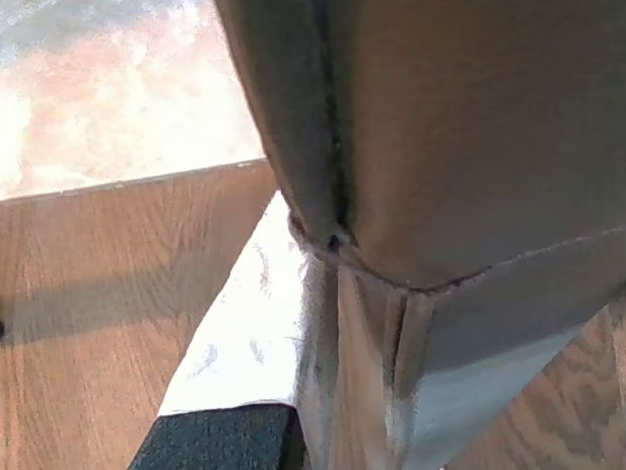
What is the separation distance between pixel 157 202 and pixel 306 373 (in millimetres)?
592

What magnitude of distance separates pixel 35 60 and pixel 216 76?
0.612 ft

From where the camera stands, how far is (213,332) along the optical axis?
0.088 m

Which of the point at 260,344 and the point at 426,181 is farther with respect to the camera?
the point at 260,344

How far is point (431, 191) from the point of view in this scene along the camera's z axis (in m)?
0.064

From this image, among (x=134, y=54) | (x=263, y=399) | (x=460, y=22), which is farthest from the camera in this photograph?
(x=134, y=54)

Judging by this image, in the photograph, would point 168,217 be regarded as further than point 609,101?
Yes

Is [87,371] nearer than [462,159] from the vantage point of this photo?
No

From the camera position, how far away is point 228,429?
74 millimetres

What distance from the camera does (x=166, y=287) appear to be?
0.623m

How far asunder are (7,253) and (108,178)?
0.110 m

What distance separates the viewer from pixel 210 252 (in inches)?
24.95

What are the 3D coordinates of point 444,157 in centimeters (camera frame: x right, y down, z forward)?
(1.2, -0.7, 6.0)

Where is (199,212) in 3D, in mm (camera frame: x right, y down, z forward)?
(-105, -22, 648)

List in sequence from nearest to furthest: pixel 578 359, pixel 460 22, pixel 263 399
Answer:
pixel 460 22 → pixel 263 399 → pixel 578 359

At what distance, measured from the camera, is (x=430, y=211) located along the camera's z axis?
67 millimetres

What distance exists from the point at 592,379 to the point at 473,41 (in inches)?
23.47

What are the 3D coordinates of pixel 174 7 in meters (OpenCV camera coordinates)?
(-0.148, -0.247, 0.735)

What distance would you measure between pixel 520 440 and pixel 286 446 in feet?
1.791

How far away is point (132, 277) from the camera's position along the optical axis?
0.629 metres

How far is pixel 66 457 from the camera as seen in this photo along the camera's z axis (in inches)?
22.61

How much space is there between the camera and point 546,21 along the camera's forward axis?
0.048 metres

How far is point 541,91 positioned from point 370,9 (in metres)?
0.016
